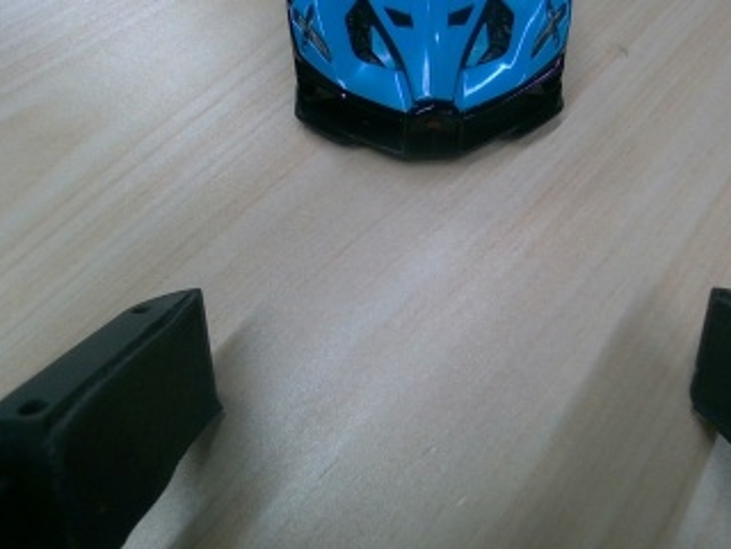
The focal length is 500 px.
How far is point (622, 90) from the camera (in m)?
0.134
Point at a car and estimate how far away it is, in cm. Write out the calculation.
Location: (428, 74)
Edges: (298, 78), (560, 78)
Size in pixels = 560 - 298 = 262 px
Real size ≈ 6.3 cm
Depth = focal length · real size / size in pixels = 500 · 6.3 / 262 = 12.0 cm
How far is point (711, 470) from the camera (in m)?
0.092
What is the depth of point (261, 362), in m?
0.100
